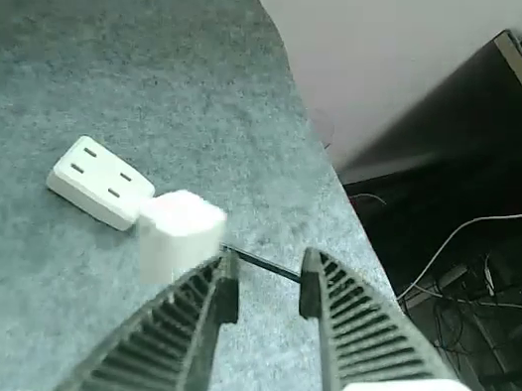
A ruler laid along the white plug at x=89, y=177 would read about 5 centimetres.
